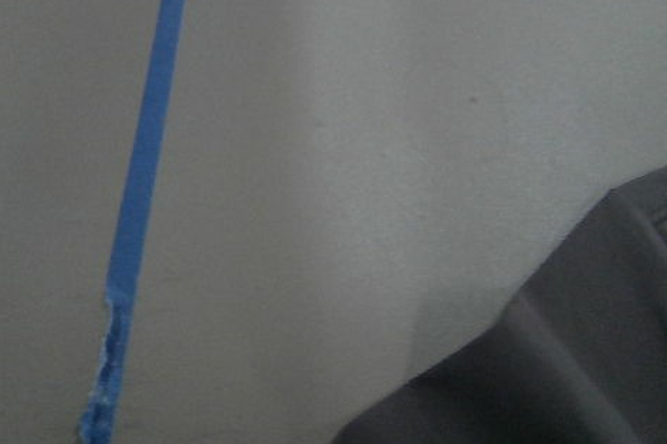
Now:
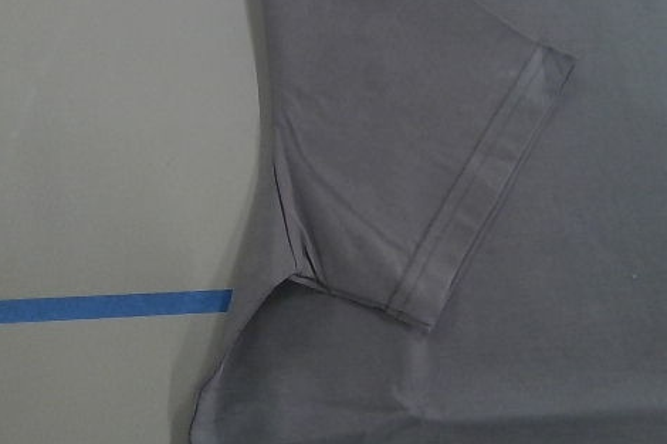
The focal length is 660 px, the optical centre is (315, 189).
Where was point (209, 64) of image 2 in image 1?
out of view
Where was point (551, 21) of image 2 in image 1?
out of view
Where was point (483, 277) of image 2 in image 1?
out of view
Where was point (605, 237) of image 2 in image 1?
out of view
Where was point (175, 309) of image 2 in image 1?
out of view
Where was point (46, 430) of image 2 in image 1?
out of view
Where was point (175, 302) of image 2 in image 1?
out of view
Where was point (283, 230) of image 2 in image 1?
out of view
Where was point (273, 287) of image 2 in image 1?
out of view
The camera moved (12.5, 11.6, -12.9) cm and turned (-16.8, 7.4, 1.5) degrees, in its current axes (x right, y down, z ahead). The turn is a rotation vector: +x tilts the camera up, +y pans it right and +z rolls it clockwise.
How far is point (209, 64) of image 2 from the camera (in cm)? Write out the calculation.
In image 1: out of view, so can't triangulate
Depth ≈ 33.1 cm
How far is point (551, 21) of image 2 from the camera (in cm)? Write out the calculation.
In image 1: out of view, so can't triangulate
Depth ≈ 36.9 cm
